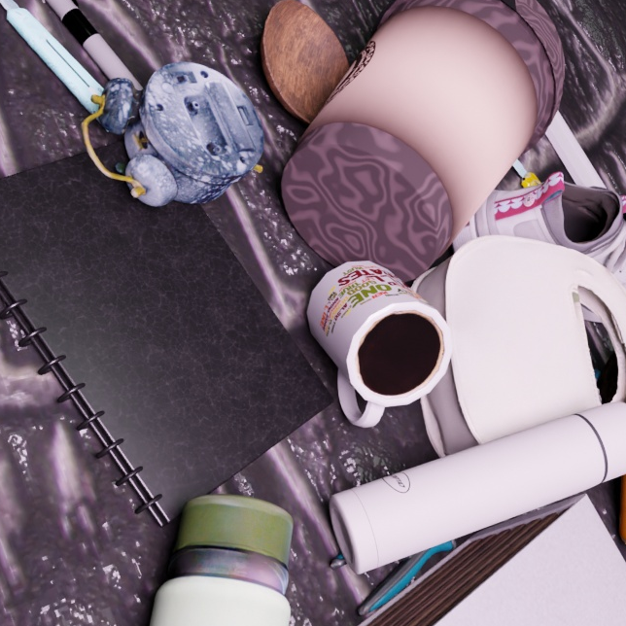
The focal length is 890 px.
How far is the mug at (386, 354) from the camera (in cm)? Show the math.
Endpoints: (352, 261), (409, 404)
Real span ≈ 10.8 cm
Span in the image = √((409 - 352)² + (404 - 261)²) = 154 px
Depth = focal length · real span / span in the image = 890 · 10.8 / 154 = 62.4 cm
